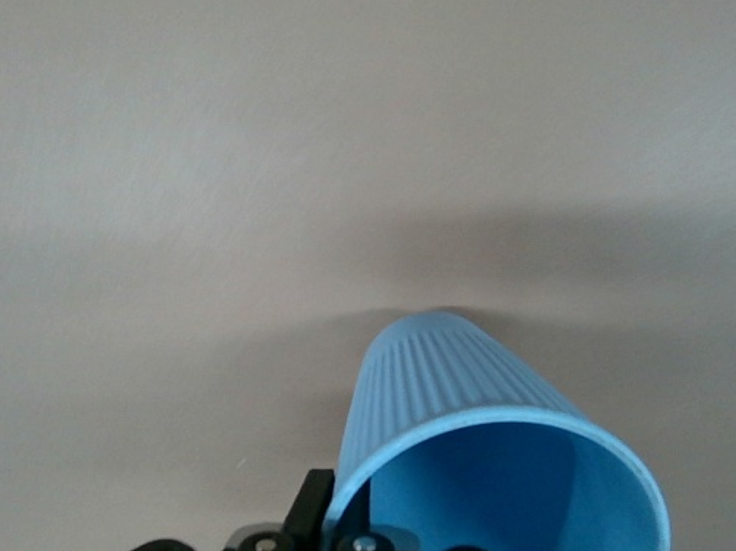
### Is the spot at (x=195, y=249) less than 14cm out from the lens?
No.

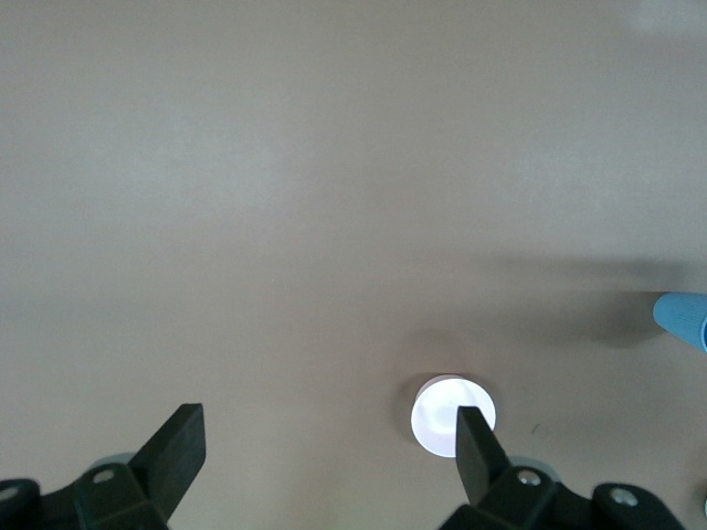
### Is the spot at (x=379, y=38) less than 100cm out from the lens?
Yes.

